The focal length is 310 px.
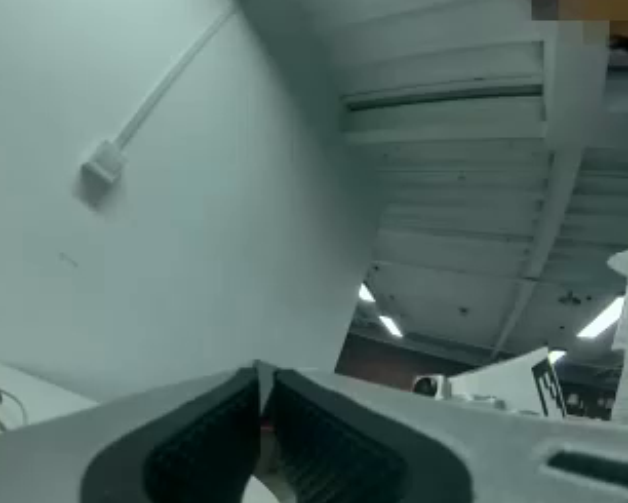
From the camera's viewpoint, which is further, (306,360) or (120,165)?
(306,360)

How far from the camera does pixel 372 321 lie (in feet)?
16.332

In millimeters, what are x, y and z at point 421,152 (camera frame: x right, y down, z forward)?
(735, -650, 1995)

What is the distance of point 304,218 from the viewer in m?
1.528

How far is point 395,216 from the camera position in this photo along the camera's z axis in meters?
2.834

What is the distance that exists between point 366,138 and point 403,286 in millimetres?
2791

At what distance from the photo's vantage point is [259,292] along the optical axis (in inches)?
51.51

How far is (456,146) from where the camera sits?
1832mm

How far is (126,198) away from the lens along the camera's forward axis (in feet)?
2.421

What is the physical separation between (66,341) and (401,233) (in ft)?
9.414

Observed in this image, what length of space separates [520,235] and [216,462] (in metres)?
2.907

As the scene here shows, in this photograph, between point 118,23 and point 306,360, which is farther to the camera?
point 306,360

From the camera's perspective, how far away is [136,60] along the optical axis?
0.681m

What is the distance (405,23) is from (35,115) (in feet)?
4.834

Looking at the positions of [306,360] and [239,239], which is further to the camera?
[306,360]

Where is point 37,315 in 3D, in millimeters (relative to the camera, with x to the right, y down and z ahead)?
(-658, 170, 572)

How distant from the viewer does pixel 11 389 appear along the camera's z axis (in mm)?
436

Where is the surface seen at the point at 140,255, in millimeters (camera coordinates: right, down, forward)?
(-497, 18, 805)

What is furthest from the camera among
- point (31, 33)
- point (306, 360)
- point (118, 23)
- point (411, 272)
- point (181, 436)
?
point (411, 272)

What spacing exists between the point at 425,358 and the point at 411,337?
17.05 inches

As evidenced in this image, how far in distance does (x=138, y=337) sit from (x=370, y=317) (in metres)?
4.395

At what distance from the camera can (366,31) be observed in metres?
1.293

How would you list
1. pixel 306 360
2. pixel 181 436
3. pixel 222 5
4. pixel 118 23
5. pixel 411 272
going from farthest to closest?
pixel 411 272 > pixel 306 360 > pixel 222 5 > pixel 118 23 > pixel 181 436
